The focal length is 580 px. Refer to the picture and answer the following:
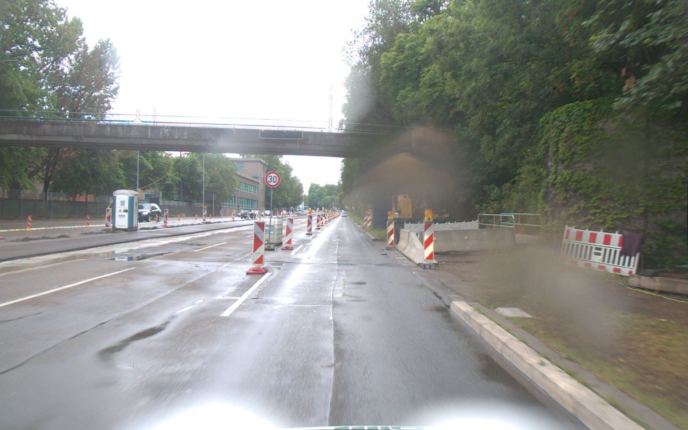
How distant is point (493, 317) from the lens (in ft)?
25.5

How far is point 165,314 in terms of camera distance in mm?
8526

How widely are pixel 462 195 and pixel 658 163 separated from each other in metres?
18.1

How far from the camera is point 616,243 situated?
1395 centimetres

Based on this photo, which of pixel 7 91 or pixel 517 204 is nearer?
pixel 517 204

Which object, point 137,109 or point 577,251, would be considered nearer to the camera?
point 577,251

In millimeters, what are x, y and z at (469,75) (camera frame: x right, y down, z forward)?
(3706, -3989, 17840)

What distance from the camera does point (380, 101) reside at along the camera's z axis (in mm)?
49192

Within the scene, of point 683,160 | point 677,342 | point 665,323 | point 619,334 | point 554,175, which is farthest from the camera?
point 554,175

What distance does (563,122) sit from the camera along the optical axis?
51.0 ft

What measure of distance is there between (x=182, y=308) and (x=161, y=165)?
7216cm

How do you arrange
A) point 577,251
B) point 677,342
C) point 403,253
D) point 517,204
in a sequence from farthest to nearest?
point 517,204 > point 403,253 > point 577,251 > point 677,342

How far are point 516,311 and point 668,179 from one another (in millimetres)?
7353

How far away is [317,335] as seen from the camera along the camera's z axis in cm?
721

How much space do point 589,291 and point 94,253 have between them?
49.0 feet

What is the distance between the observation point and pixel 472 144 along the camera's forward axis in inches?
1273

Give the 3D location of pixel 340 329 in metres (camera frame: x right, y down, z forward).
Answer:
(-0.12, 1.46, 7.56)

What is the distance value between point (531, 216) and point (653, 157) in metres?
9.80

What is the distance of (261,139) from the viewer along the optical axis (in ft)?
108

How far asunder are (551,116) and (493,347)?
425 inches

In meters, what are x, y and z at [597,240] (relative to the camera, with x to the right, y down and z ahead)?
(6.16, 0.70, 14.39)

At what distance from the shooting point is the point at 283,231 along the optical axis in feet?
77.0

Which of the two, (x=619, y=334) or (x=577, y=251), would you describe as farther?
(x=577, y=251)
